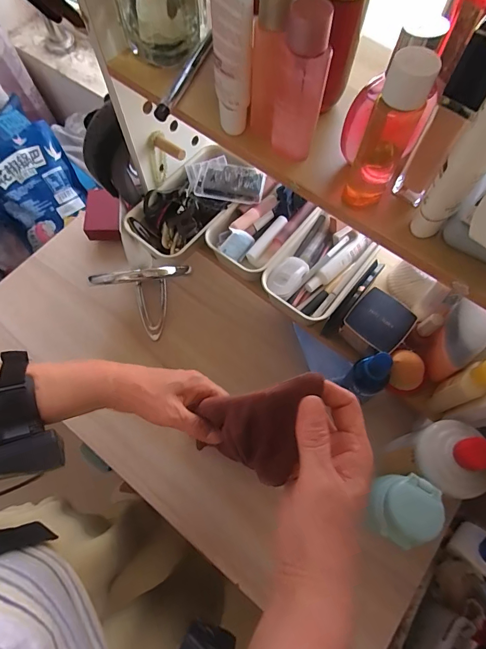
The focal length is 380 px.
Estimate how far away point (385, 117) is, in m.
0.242
